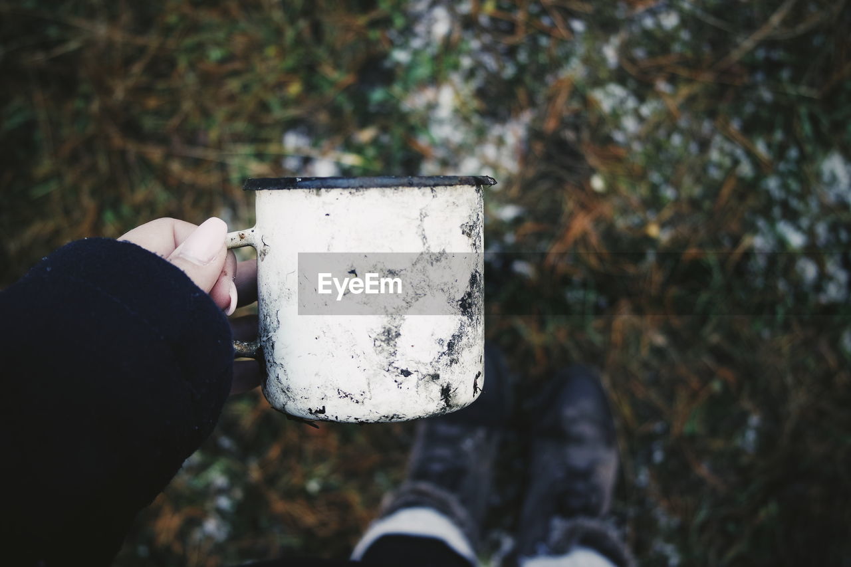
1. Before the grasp: does the dirty white mug at x=358, y=322 fit within a 0.05 m grip aperture? (yes/no)
No.
2. Depth estimate for the dirty white mug at x=358, y=322, please. Report lengths in metres. Round it.
0.23
3. how long is the black mug rim actually, not in the image
Report lengths in metres. Round it.
0.08
4. From the black mug rim at x=365, y=182, how far is the dirty white mug at x=358, y=322? Report lengths in metres. Round it.
0.05
